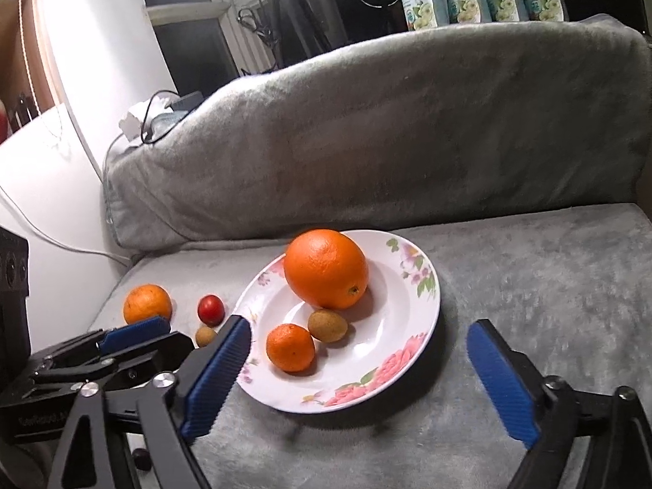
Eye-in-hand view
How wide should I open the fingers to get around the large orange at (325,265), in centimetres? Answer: I'd say 7.1 centimetres.
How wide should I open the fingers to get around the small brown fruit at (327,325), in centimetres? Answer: I'd say 3.0 centimetres.
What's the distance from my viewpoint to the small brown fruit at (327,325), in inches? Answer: Maybe 8.4 inches.
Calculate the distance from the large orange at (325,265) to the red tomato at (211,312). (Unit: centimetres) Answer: Estimated: 15.5 centimetres.
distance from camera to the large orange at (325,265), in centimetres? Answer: 21.7 centimetres.
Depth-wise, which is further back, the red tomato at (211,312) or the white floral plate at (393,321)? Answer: the red tomato
